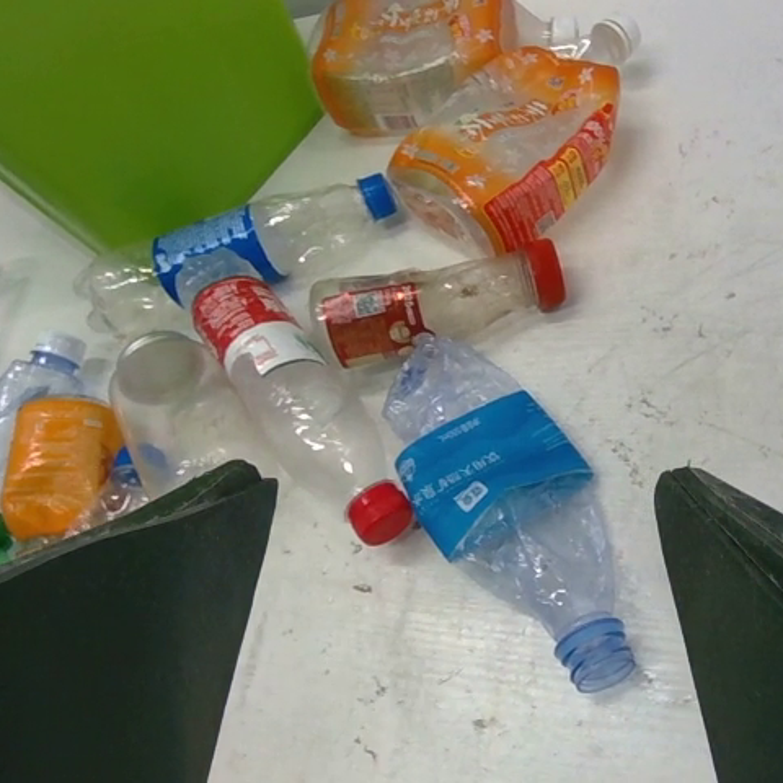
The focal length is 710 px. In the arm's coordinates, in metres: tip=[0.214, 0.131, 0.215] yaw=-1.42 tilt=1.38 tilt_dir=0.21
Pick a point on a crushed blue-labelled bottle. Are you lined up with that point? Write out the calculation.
Crushed blue-labelled bottle: pixel (493, 473)
Where the gripper would land if lowered straight down: (594, 630)
Error right in the picture ≈ -0.045 m
Error up in the picture ≈ 0.078 m
Picture right, in the arm's axes = (cos(yaw), sin(yaw)) = (cos(-1.42), sin(-1.42)) = (0.150, -0.989)
Picture up, in the arm's axes = (-sin(yaw), cos(yaw)) = (0.989, 0.150)
Move = error right × picture right + error up × picture up = -0.045 × (0.150, -0.989) + 0.078 × (0.989, 0.150) = (0.070, 0.056) m
New position = tip + move = (0.214, 0.131) + (0.070, 0.056) = (0.284, 0.187) m
Length of the move = √(0.070² + 0.056²) = 0.090 m
Lined up (within 0.02 m)? 0.090 ≥ 0.02, so no
